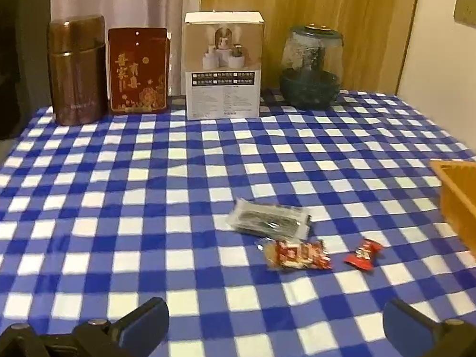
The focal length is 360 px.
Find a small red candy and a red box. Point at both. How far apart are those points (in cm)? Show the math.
Small red candy: at (360, 254), depth ≈ 35.8 cm
Red box: at (137, 69), depth ≈ 55.7 cm
Gap across the image ≈ 44.6 cm
Depth gap = 55.7 - 35.8 = 19.9 cm
Total distance = √(gap across the image² + depth gap²) = √(44.6² + 19.9²) = 48.8 cm
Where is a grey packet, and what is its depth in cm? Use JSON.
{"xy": [269, 221], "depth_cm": 38.1}
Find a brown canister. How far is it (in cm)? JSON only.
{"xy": [77, 69], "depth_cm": 50.8}
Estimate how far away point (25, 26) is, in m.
0.58
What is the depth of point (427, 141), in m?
0.64
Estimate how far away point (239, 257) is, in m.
0.36
